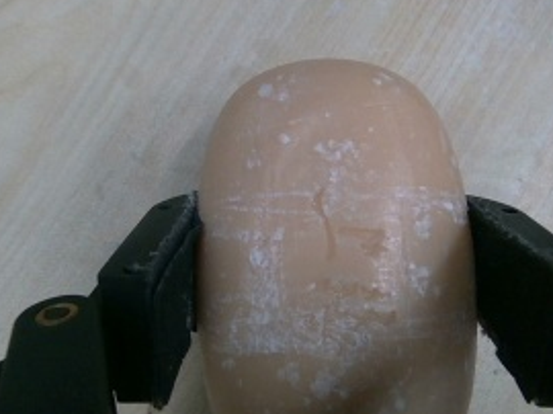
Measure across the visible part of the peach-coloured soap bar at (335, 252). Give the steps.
True size ≈ 4.9 cm
Edges: (199, 252), (472, 252)
Apparent size = 472 - 199 = 273 px
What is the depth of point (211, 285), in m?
0.08
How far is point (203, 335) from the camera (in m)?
0.08
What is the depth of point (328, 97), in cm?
7.9
